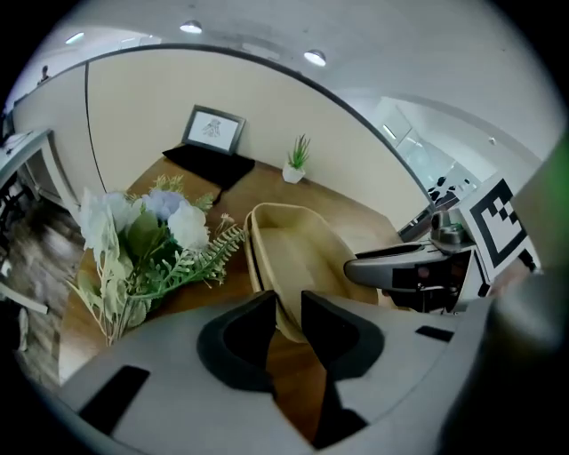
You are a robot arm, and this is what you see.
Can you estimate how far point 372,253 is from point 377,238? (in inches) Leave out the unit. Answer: 13.6
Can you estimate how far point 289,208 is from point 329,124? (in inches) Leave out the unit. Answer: 13.2
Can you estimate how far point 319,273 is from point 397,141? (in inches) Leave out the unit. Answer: 174.6
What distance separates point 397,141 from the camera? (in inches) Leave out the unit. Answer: 102.5
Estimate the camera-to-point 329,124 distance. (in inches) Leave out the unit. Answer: 12.9
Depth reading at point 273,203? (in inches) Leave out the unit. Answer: 6.5
